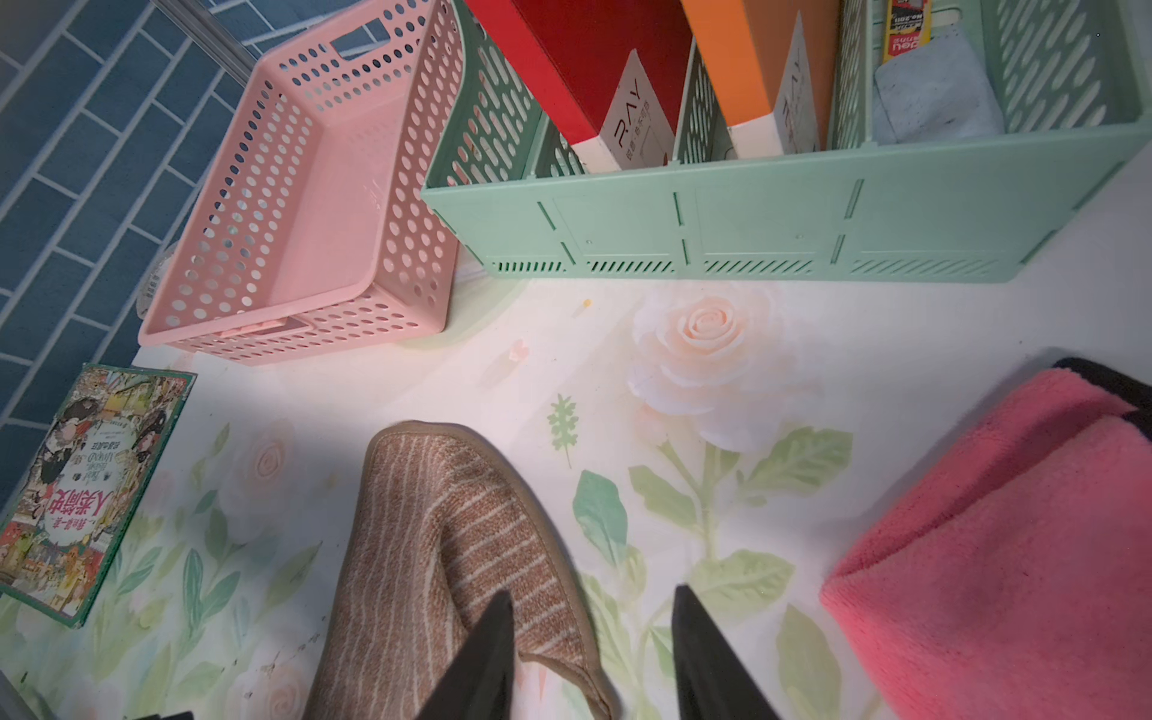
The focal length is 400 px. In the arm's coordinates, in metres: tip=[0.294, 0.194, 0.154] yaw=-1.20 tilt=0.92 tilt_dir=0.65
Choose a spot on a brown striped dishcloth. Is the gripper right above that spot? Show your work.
Brown striped dishcloth: at (453, 536)
Going straight down, the gripper lands at: (673, 580)
Error right in the picture ~ -0.143 m
Error up in the picture ~ 0.022 m
Picture right, in the arm's axes = (cos(yaw), sin(yaw)) = (cos(-1.20), sin(-1.20)) = (0.362, -0.932)
Picture up, in the arm's axes = (-sin(yaw), cos(yaw)) = (0.932, 0.362)
Move = error right * picture right + error up * picture up = -0.143 * (0.362, -0.932) + 0.022 * (0.932, 0.362) = (-0.031, 0.141) m
New position = tip + move = (0.294, 0.194) + (-0.031, 0.141) = (0.263, 0.335) m
Length of the move = sqrt((-0.031)**2 + 0.141**2) = 0.144 m
Lined up (within 0.02 m)? 0.144 >= 0.02, so no
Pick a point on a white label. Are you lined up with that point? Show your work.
White label: at (633, 141)
Going straight down, the gripper lands at: (673, 580)
Error right in the picture ~ 0.008 m (measured in the arm's xy plane; from this camera angle, the point appears left of the landing spot)
Error up in the picture ~ 0.213 m
Picture right, in the arm's axes = (cos(yaw), sin(yaw)) = (cos(-1.20), sin(-1.20)) = (0.362, -0.932)
Picture up, in the arm's axes = (-sin(yaw), cos(yaw)) = (0.932, 0.362)
Move = error right * picture right + error up * picture up = 0.008 * (0.362, -0.932) + 0.213 * (0.932, 0.362) = (0.201, 0.070) m
New position = tip + move = (0.294, 0.194) + (0.201, 0.070) = (0.495, 0.264) m
Length of the move = sqrt(0.201**2 + 0.070**2) = 0.213 m
Lined up (within 0.02 m)? 0.213 >= 0.02, so no
